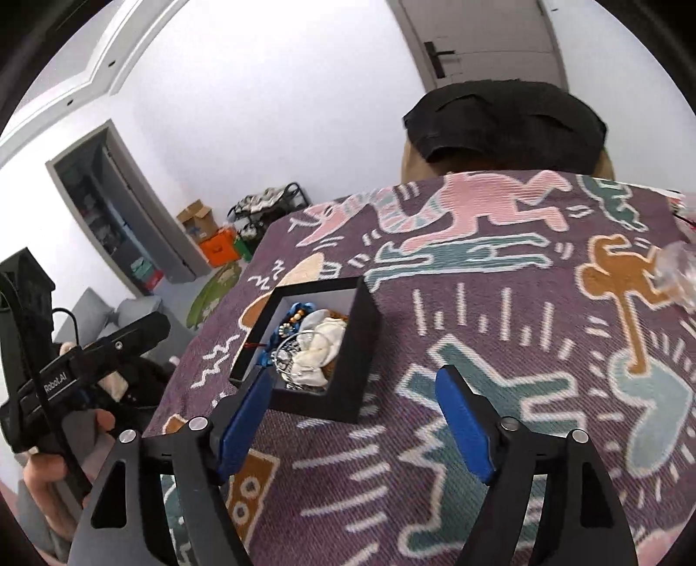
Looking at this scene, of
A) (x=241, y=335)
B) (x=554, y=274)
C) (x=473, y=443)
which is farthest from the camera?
(x=241, y=335)

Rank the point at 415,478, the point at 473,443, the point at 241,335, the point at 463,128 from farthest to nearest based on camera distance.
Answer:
the point at 463,128 → the point at 241,335 → the point at 415,478 → the point at 473,443

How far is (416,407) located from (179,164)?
2622 mm

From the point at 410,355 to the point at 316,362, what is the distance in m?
0.083

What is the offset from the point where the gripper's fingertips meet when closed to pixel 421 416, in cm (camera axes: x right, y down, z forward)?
(5.3, 5.4, 6.0)

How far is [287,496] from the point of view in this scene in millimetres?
174

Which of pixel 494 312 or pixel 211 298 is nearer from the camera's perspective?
pixel 494 312

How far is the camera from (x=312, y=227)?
1.566 feet

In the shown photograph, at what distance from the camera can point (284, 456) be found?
20.4cm

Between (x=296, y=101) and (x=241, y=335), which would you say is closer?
(x=241, y=335)

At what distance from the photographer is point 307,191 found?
1844 mm

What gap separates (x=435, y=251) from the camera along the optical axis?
1.036 ft

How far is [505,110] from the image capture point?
400 millimetres

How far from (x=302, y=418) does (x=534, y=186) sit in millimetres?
420

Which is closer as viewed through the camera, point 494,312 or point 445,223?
point 494,312

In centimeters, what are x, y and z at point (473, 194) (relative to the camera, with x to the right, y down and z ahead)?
(17.9, -15.4, 34.5)

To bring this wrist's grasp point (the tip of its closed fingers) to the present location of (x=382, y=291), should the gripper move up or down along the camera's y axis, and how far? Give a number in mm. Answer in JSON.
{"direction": "up", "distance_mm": 46}

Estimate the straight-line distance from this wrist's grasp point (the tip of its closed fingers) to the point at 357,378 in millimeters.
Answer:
81

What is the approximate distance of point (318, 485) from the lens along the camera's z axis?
0.575 ft

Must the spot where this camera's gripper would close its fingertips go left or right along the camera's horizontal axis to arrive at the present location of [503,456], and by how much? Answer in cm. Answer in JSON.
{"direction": "right", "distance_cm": 3.8}

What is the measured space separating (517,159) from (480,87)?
197mm

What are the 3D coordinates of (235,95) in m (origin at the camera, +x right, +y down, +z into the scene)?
(-0.807, -1.408, 1.313)

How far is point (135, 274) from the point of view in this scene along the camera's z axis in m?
2.593

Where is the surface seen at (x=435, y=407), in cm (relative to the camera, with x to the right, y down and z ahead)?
(6.5, 8.4, 19.0)

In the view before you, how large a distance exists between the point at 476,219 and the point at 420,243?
0.092 m

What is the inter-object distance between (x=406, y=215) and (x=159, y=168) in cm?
267.0

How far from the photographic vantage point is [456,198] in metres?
0.358
